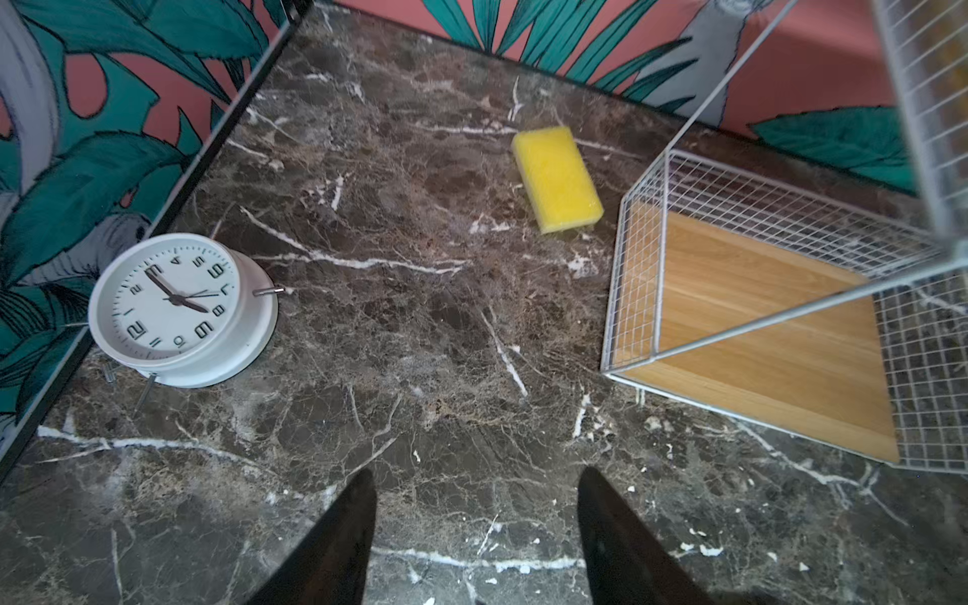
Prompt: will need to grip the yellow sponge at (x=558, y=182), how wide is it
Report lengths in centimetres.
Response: That'd be about 7.2 centimetres.

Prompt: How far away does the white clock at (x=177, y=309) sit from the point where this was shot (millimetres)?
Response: 261 millimetres, roughly.

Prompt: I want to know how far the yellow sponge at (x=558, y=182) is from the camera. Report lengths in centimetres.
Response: It's roughly 37.1 centimetres from the lens.

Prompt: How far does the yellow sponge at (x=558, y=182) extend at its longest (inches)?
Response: Looks like 4.6 inches.

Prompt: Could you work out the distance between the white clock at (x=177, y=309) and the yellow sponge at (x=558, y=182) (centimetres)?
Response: approx 36.0 centimetres

